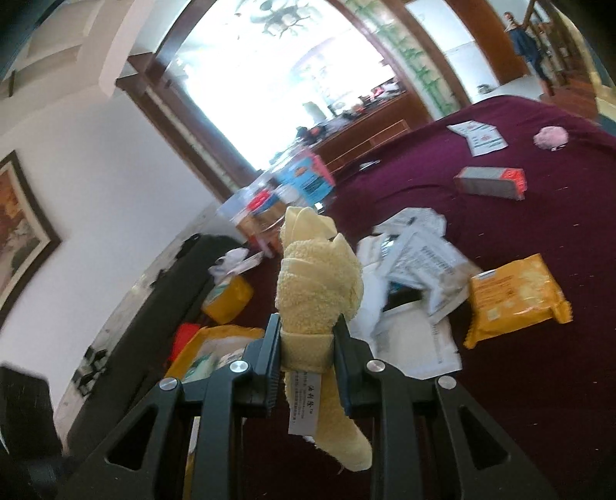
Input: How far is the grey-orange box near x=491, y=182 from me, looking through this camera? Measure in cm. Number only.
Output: 20.1
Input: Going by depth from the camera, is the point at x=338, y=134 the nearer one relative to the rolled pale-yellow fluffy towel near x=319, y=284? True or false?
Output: False.
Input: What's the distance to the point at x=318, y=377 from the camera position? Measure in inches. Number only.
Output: 3.8
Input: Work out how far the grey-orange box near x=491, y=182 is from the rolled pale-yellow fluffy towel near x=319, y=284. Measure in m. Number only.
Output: 0.248
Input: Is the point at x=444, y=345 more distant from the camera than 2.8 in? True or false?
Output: True.
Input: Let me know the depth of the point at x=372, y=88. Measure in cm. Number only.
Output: 99.1
